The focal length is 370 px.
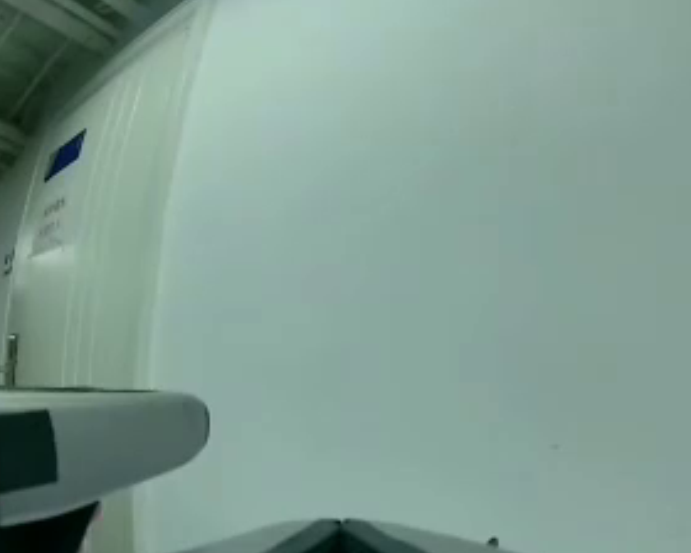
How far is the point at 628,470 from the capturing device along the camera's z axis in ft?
0.920

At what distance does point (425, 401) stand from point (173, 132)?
723 mm

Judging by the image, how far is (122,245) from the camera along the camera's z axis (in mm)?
748

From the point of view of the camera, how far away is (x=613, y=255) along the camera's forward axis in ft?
1.113

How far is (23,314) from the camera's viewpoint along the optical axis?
3.294 ft

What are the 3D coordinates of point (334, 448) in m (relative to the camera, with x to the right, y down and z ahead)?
(-0.014, 0.211, 0.427)

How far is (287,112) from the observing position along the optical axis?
0.593m

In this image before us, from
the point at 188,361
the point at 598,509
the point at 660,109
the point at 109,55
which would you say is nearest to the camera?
the point at 598,509

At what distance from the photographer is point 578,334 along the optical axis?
33.7 centimetres

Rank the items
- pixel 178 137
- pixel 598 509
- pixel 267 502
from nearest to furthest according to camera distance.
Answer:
pixel 598 509
pixel 267 502
pixel 178 137

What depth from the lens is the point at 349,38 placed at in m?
0.571

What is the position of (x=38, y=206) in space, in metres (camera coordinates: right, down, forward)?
(-1.066, -0.281, 1.098)

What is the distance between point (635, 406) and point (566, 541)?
154 mm

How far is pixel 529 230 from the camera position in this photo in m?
0.385

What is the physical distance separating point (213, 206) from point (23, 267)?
3.269 ft

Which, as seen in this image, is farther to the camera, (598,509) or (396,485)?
(396,485)

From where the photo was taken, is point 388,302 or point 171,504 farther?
point 171,504

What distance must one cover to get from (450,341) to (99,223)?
86.0 centimetres

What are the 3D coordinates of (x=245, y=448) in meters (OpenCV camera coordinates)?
(-0.145, 0.244, 0.488)

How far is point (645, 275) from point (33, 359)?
55.11 inches

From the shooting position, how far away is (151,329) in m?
0.639

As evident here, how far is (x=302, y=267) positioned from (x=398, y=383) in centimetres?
20.5

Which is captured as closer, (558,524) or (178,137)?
(558,524)
